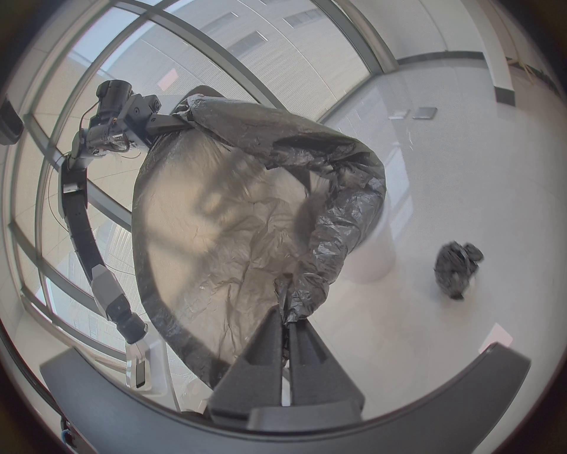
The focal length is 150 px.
| point (405, 288) → point (314, 103) length (m) | 1.610 |
| deeper object, point (374, 109) vs point (401, 241) | point (374, 109) |
| farthest of point (346, 92) and point (405, 288) | point (346, 92) |
| closer to camera (point (396, 261) vs point (314, 103)) | point (396, 261) |
